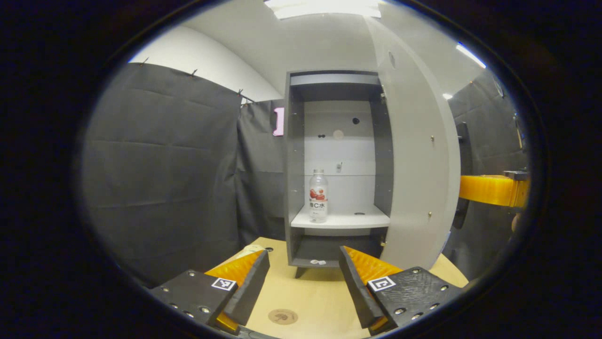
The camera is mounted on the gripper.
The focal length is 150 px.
[request] Could you check if the surface at column 376, row 187 is closer to the camera than 40 cm? Return a boolean.
[reply] False
[request] Could you check if the surface at column 395, row 187 is closer to the camera than 80 cm? Return a boolean.
[reply] True
[request] Could you check if the surface at column 249, row 191 is closer to the camera than 280 cm? Return a boolean.
[reply] True
[request] Could you check if the surface at column 270, row 233 is closer to the camera than 300 cm? Return a boolean.
[reply] True
[request] Could you check if the surface at column 357, row 172 is closer to the camera than 130 cm? Return a boolean.
[reply] True
[request] Could you check if the surface at column 389, row 124 is closer to the camera than 30 cm? Return a boolean.
[reply] False
[request] Depth to the surface at column 337, row 109, please. (in cm)
[reply] 72.2 cm
